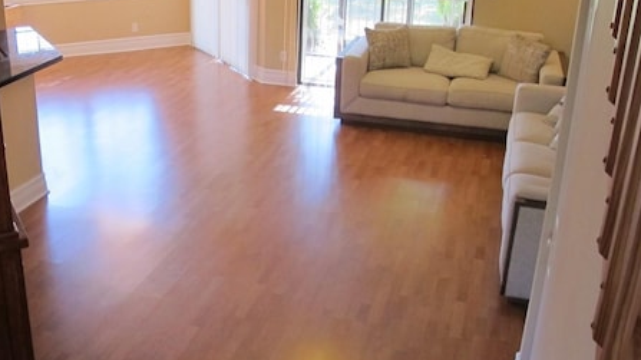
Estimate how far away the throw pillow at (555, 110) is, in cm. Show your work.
Endpoints: (564, 96), (547, 119)
True span: about 21.7 cm
Span in the image = sqrt((564 - 547)^2 + (119 - 96)^2) = 29 px
Focal length: about 820 px
Depth = focal length * true span / span in the image = 820 * 21.7 / 29 = 613.6 cm
